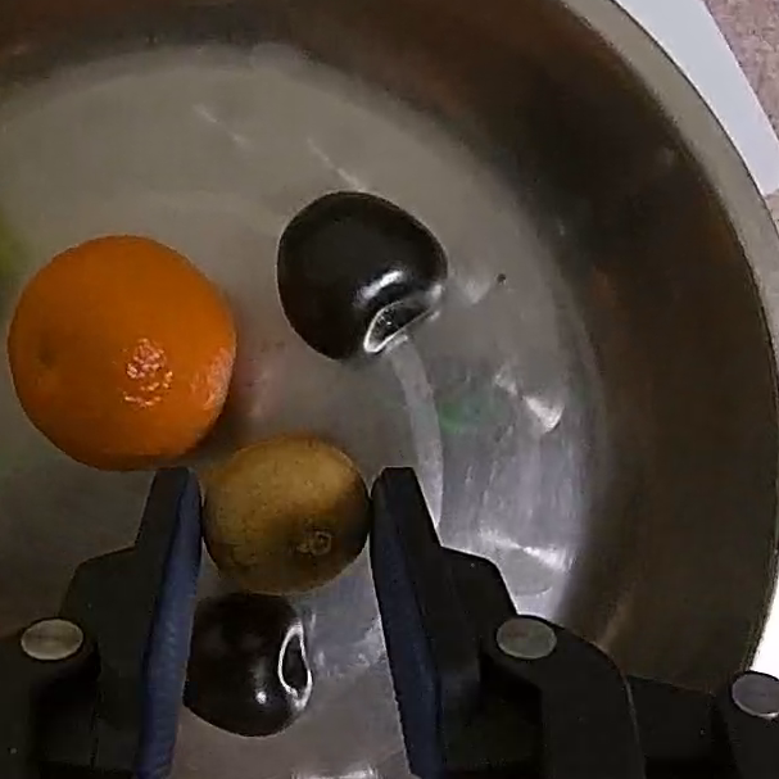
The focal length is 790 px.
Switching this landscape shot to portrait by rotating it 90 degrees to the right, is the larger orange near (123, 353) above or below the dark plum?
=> Above
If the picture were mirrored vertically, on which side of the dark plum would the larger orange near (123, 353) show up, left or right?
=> Left
